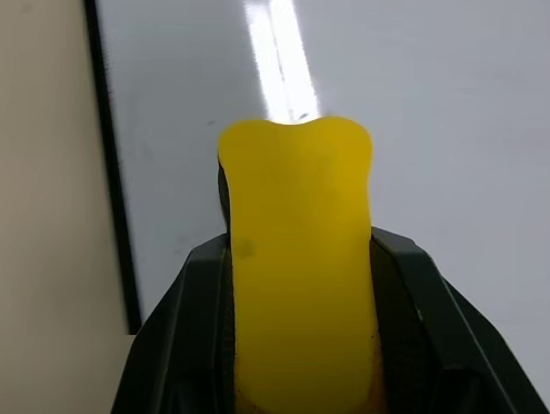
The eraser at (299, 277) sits 8.4 cm from the camera.
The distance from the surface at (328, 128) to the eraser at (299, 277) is 3.4 cm.
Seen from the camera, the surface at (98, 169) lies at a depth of 11.4 cm.
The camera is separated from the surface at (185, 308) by 6.9 cm.
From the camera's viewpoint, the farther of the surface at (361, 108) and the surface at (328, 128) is the surface at (361, 108).
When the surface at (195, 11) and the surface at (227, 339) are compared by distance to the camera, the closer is the surface at (227, 339).
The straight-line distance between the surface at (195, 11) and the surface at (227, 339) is 9.6 cm.
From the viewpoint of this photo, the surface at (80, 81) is 11.8 cm away.
